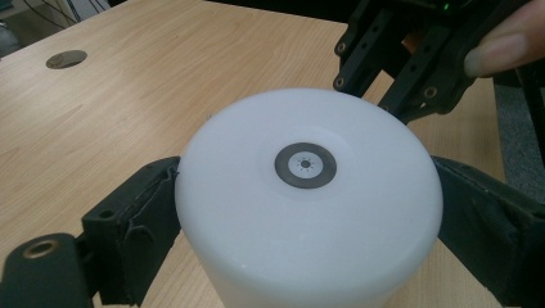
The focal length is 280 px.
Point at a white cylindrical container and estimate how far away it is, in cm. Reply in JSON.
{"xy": [309, 198], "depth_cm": 6.9}
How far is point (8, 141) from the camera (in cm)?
26.8
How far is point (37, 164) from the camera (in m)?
0.25
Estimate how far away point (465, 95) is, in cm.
30.7
